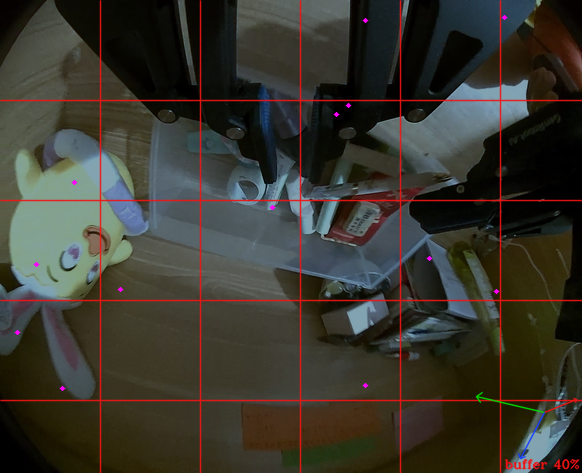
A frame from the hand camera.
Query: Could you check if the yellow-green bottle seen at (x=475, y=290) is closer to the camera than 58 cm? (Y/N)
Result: Y.
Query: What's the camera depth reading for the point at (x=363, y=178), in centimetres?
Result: 20.1
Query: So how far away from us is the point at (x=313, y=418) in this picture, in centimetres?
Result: 21.7
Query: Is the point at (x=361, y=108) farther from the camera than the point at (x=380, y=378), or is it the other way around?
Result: point at (x=380, y=378)
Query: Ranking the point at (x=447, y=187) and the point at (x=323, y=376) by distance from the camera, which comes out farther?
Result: point at (x=323, y=376)
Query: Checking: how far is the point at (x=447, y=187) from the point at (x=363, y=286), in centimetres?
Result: 17.8
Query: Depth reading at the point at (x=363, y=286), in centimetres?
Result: 26.1
